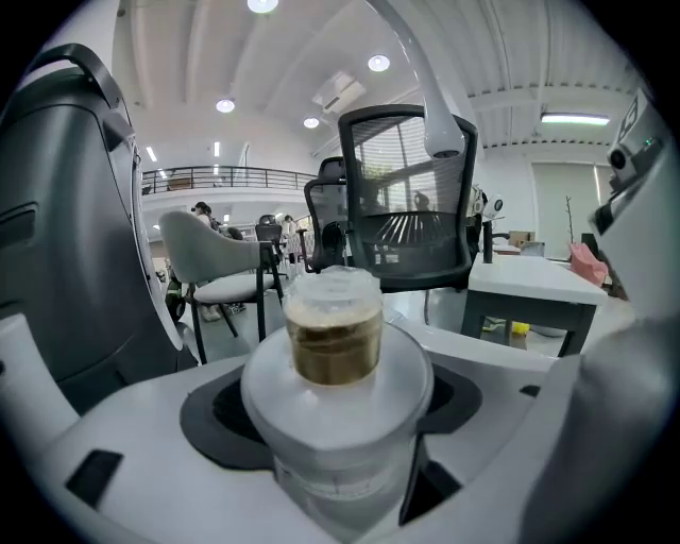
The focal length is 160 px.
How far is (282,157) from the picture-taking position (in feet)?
16.743

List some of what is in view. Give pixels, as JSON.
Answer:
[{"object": "frosted white bottle", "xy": [338, 423]}]

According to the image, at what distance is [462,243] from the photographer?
1.694 feet

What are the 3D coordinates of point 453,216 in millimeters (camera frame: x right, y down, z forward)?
(433, -211, 514)

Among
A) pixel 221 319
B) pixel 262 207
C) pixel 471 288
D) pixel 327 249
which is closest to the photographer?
pixel 471 288

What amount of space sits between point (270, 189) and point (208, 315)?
509.1cm

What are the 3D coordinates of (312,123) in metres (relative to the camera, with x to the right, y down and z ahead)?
(-0.829, -4.809, 4.072)

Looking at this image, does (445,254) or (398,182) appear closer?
(398,182)

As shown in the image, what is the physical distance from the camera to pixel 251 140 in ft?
13.907

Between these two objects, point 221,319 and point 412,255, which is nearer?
point 412,255

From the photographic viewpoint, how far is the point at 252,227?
5.167 meters

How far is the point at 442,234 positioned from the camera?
0.523 m

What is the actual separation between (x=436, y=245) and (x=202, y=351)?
121.0 centimetres

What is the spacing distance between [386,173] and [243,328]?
4.478 feet

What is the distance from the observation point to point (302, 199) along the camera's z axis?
5.854m

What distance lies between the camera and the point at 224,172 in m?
3.941

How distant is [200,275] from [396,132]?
2.600ft

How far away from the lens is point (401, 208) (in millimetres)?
503
